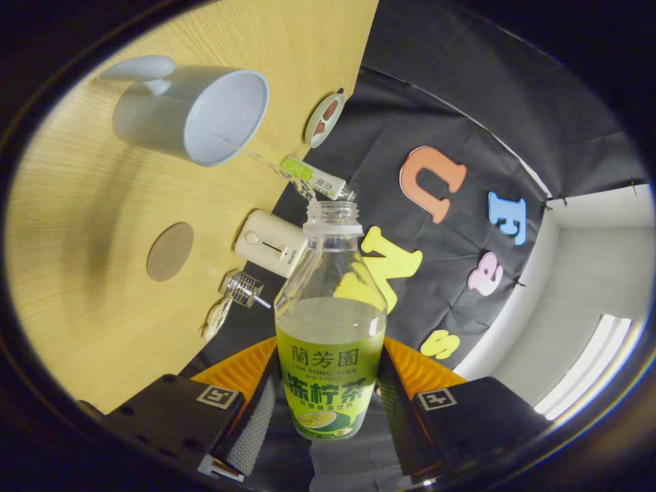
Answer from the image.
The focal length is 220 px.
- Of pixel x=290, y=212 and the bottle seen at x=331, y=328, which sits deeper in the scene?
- pixel x=290, y=212
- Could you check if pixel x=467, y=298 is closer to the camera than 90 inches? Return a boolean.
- true
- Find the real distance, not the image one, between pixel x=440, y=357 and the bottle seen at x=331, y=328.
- 52.6 inches
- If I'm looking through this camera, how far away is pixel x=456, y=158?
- 30.1 inches
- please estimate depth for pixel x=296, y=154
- 25.7 inches
